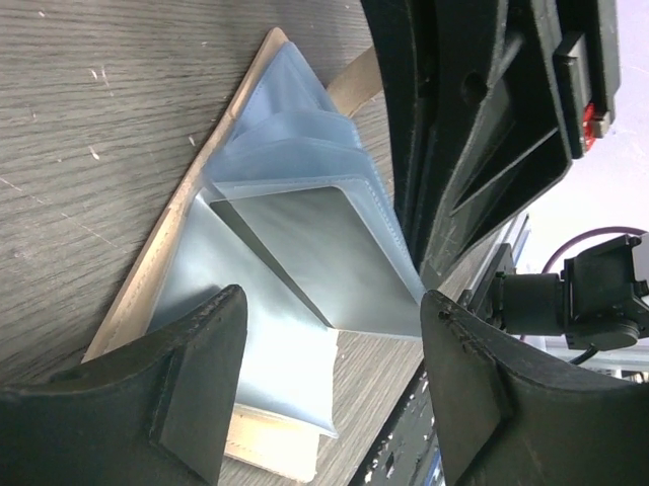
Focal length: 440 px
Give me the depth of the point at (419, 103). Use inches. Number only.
6

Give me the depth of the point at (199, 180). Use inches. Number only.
6

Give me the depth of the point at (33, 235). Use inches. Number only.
4

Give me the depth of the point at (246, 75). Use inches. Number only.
7

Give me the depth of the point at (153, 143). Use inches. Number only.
5

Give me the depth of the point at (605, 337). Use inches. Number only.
14

